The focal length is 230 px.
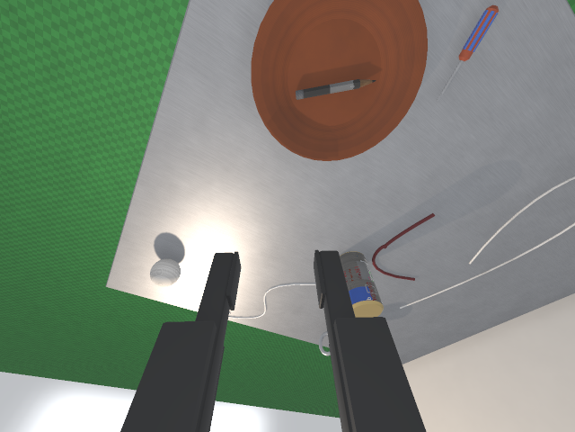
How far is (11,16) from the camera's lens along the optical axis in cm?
85.0

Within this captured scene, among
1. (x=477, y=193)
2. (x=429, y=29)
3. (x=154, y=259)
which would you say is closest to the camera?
(x=429, y=29)

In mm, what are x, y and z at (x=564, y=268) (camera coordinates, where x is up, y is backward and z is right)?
(-125, -557, 657)

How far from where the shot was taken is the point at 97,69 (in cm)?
95.8

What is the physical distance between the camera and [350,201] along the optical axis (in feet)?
1.371

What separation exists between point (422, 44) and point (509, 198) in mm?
339

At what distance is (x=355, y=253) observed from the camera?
1.612ft

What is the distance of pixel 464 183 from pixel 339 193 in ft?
0.694

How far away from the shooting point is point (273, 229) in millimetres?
456

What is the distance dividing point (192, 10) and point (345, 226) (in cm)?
38.1

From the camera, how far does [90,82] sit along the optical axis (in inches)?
38.80

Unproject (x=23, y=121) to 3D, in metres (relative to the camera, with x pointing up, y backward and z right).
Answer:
(0.431, -1.078, -1.210)

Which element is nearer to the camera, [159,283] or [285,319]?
[159,283]

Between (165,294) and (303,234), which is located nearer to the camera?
(303,234)

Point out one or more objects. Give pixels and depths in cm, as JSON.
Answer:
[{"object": "ball", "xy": [165, 273], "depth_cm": 46.2}, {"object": "pencil", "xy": [331, 88], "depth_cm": 29.1}, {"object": "plate", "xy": [335, 56], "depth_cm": 27.9}, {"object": "can", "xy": [361, 285], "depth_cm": 43.1}, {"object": "screwdriver", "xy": [473, 40], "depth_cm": 26.6}]

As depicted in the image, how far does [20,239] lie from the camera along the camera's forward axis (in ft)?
5.049

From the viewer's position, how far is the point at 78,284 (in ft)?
6.092

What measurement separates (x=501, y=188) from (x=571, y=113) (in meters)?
0.127
